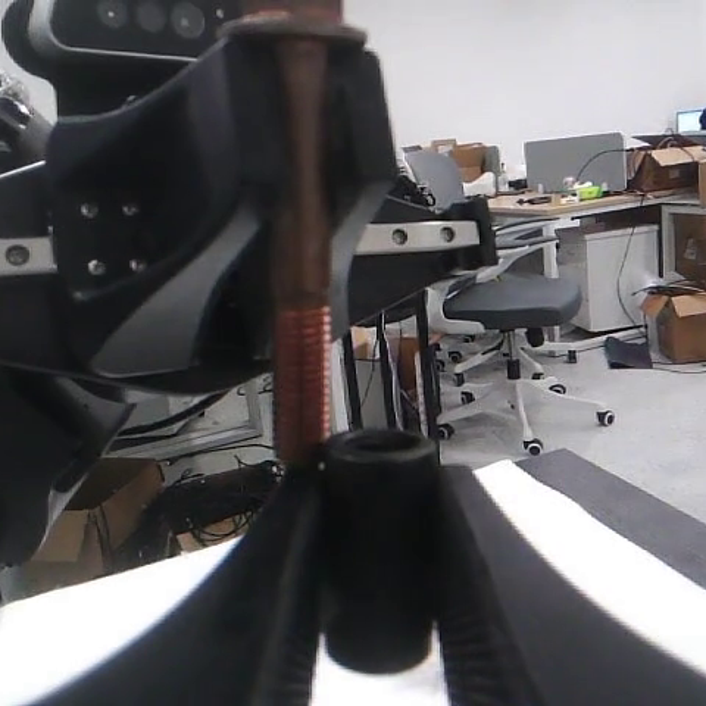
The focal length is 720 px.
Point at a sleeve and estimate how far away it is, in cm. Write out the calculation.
Location: (377, 543)
Opposite edges: (379, 430), (384, 672)
Size in the image = √((384 - 379)² + (672 - 430)²) = 242 px
Real size ≈ 3.5 cm
Depth = focal length · real size / size in the image = 720 · 3.5 / 242 = 10.4 cm
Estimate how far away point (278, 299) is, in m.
0.112
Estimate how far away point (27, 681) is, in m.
0.526
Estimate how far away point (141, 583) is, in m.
0.639
